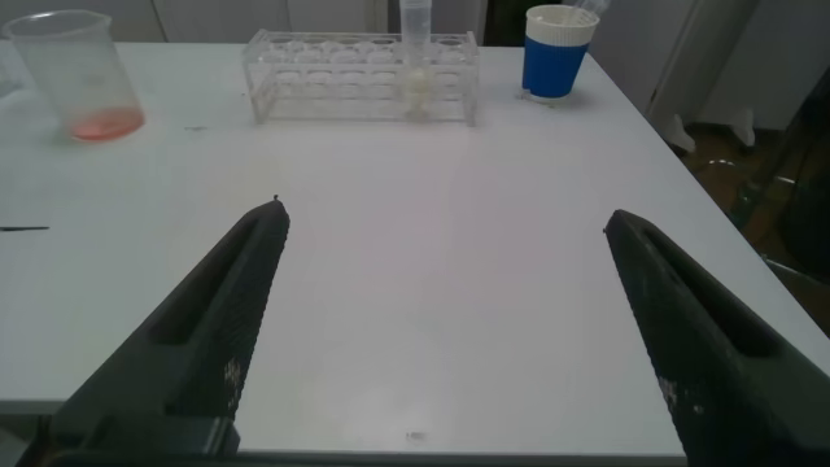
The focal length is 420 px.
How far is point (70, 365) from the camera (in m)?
0.243
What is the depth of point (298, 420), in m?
0.221
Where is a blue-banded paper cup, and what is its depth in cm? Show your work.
Location: (560, 25)
Edge pixels: (525, 52), (582, 56)
Size in pixels = √((582 − 525)² + (56 − 52)²) = 57 px
Physical size ≈ 6.1 cm
Depth = focal length × physical size / size in pixels = 420 × 6.1 / 57 = 44.9 cm
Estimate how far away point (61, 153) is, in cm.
40.9
